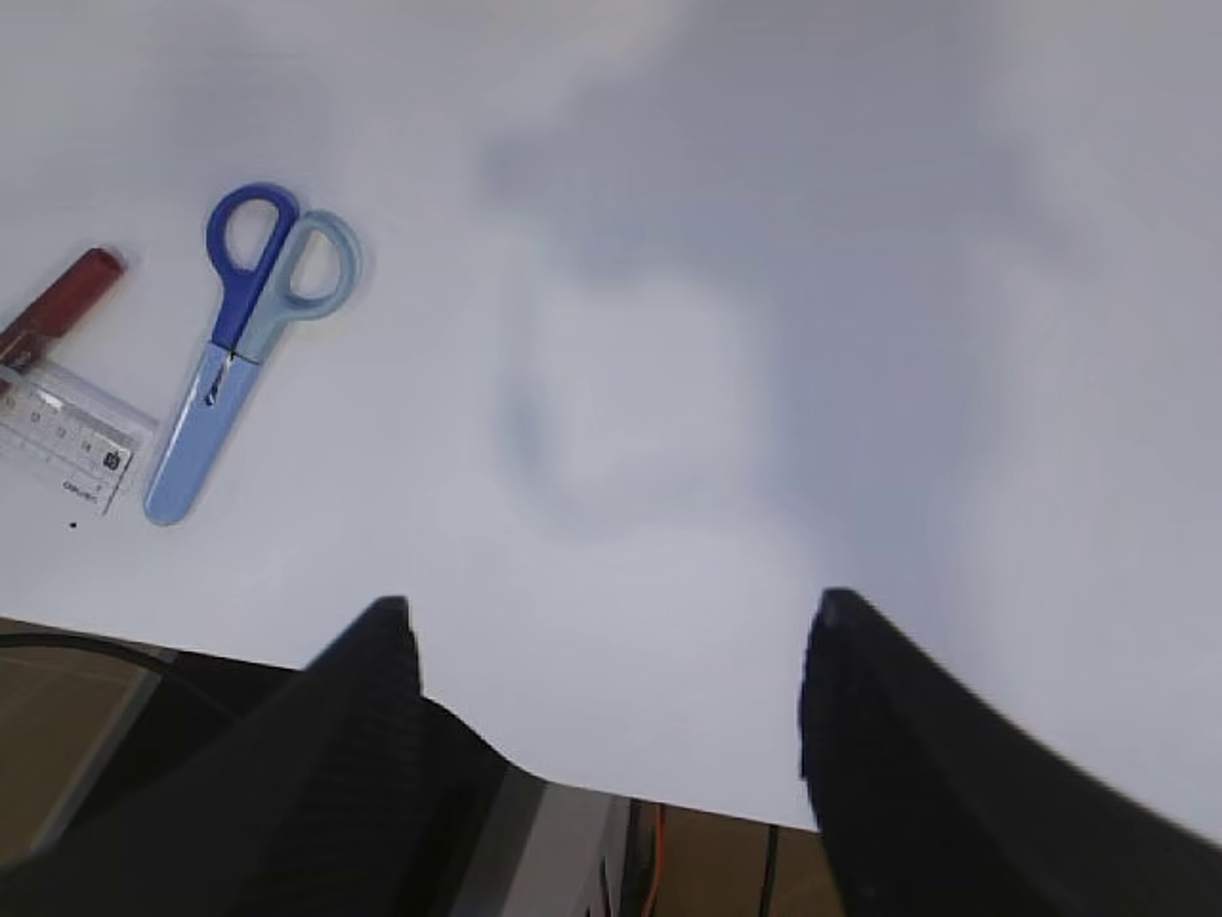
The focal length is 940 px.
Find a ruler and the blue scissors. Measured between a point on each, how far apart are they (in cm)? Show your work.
Ruler: at (65, 430), depth ≈ 33.1 cm
Blue scissors: at (260, 304), depth ≈ 31.2 cm
Gap in the image plane ≈ 8.6 cm
Depth gap = 33.1 − 31.2 = 1.9 cm
Straight-line distance = √(gap in the image plane² + depth gap²) = √(8.6² + 1.9²) = 8.8 cm
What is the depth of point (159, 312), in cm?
32.3
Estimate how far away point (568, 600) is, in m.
0.32
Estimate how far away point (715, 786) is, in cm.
32.8
